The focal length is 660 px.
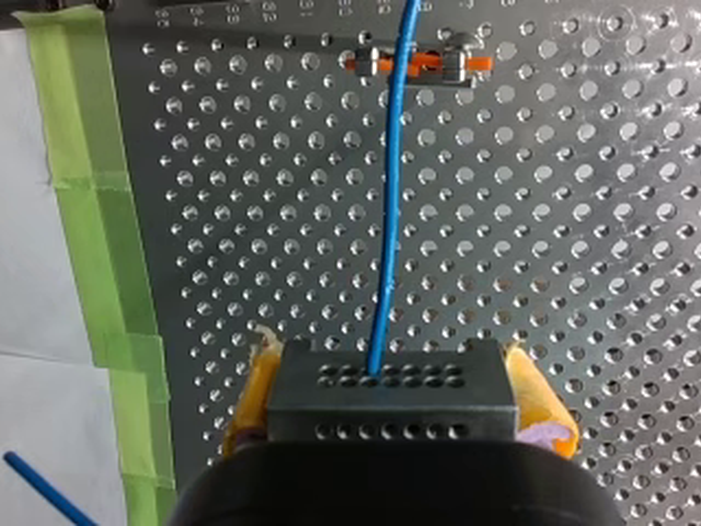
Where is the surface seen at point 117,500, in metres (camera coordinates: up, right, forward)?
(-0.170, -0.166, 0.477)

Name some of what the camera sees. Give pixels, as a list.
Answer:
- blue cable (388, 220)

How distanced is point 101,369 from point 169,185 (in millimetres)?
139

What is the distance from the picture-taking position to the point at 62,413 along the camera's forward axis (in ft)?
1.518

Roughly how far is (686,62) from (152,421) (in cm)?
37.8

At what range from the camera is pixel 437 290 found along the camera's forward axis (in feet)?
1.209

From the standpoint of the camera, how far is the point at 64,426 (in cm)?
46.6

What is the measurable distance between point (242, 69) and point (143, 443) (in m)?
0.258

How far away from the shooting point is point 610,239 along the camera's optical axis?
0.338 m

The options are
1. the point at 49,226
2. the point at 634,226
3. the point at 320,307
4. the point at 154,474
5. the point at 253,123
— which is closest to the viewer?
the point at 634,226

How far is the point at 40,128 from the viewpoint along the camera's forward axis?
39.6 cm

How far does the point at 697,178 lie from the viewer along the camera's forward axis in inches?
12.56

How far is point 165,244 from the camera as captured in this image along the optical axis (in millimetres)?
400

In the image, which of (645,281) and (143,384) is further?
(143,384)

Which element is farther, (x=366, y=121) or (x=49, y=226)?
(x=49, y=226)

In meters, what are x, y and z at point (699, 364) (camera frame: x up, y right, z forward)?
(-0.055, 0.188, 0.347)

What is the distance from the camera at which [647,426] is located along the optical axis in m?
0.365

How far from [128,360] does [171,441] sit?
0.206 feet
